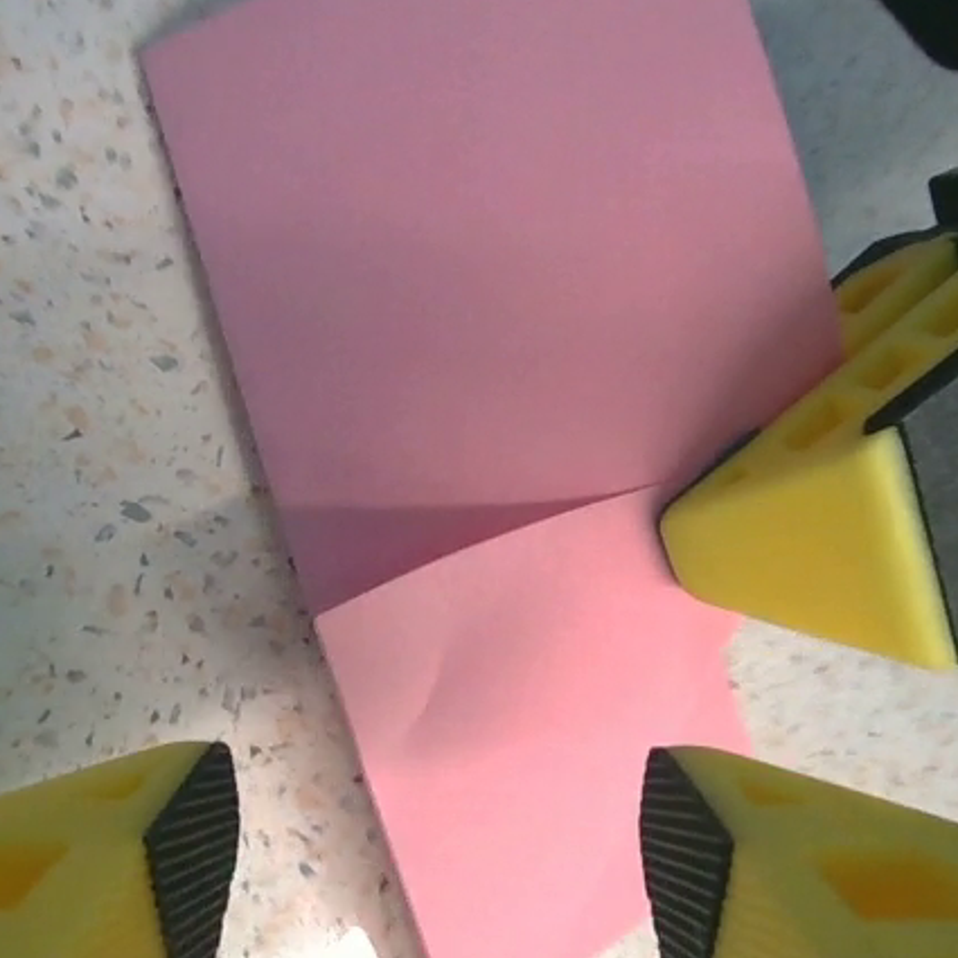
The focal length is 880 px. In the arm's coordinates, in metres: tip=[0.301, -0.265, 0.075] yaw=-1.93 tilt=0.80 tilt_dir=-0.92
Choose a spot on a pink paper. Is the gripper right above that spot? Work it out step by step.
Pink paper: at (512, 675)
Where the gripper would land: (254, 723)
Error right in the picture ≈ 0.034 m
Error up in the picture ≈ 0.009 m
Picture right, in the arm's axes = (cos(yaw), sin(yaw)) = (cos(-1.93), sin(-1.93)) = (-0.352, -0.936)
Picture up, in the arm's axes = (-sin(yaw), cos(yaw)) = (0.936, -0.352)
Move = error right × picture right + error up × picture up = 0.034 × (-0.352, -0.936) + 0.009 × (0.936, -0.352) = (-0.004, -0.035) m
New position = tip + move = (0.301, -0.265) + (-0.004, -0.035) = (0.297, -0.300) m
Distance to move = √((-0.004)² + (-0.035)²) = 0.035 m
Lined up (within 0.02 m)? 0.035 ≥ 0.02, so no
